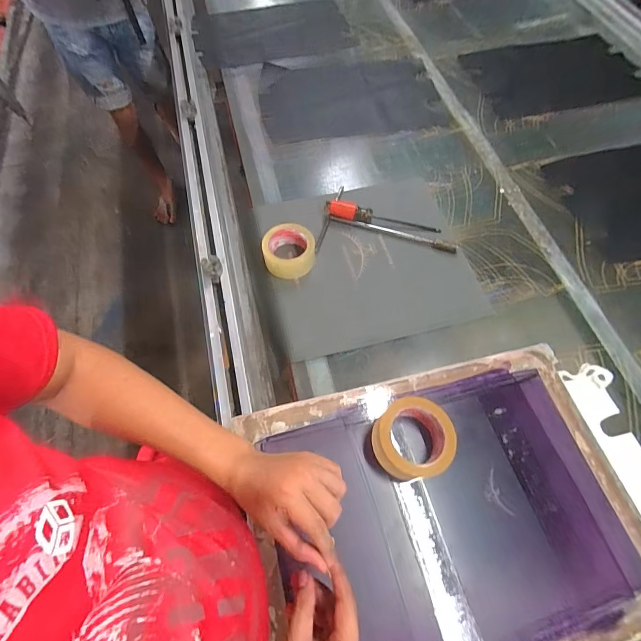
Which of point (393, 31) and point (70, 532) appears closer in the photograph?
point (70, 532)

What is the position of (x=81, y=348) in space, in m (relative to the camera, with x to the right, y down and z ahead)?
(-0.252, 0.030, 0.389)

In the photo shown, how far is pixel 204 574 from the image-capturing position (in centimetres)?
28.6

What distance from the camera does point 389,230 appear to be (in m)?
0.786

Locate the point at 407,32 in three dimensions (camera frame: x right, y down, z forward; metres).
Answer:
(0.263, -0.865, 1.104)

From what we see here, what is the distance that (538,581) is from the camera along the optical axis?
47.5 centimetres

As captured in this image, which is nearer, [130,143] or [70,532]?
[70,532]

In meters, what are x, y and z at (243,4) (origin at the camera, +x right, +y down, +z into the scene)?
(-0.257, -1.051, 1.223)

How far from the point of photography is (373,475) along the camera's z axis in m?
0.521

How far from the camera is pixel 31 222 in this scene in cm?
166.1

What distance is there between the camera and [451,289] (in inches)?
28.71

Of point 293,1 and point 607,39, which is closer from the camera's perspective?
point 607,39

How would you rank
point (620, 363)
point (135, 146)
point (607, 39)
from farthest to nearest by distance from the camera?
point (135, 146)
point (607, 39)
point (620, 363)

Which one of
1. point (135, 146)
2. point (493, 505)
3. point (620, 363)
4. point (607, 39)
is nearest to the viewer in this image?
point (493, 505)

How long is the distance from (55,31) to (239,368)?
48.51 inches

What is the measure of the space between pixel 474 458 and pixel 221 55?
1180mm

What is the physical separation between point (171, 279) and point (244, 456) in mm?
1511

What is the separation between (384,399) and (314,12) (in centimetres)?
127.6

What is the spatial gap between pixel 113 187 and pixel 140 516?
185.4 centimetres

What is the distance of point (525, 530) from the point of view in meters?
0.500

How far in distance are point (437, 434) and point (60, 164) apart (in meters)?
2.103

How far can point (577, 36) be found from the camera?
3.488 ft

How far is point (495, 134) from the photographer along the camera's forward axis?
925 mm
